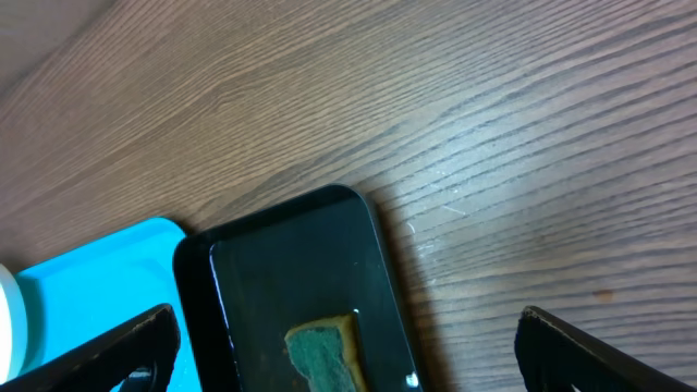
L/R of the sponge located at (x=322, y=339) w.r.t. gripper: Left
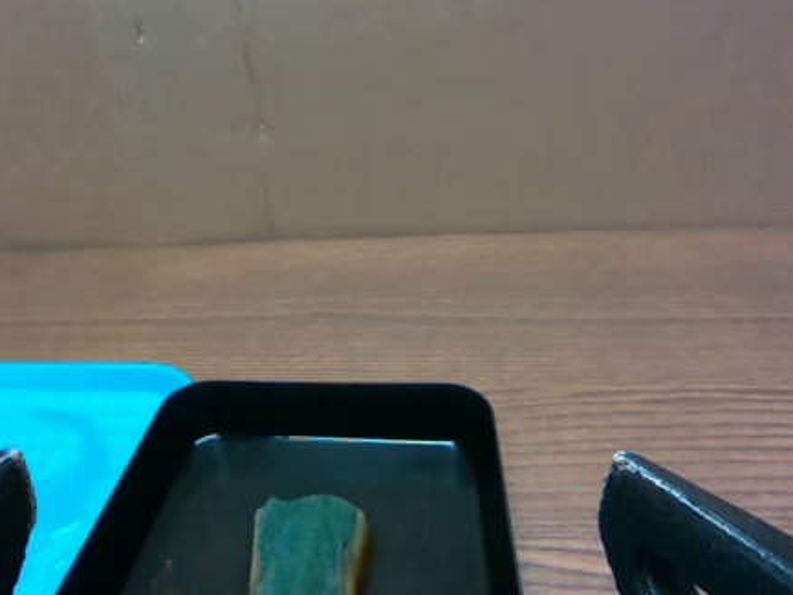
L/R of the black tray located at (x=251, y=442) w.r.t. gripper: Left
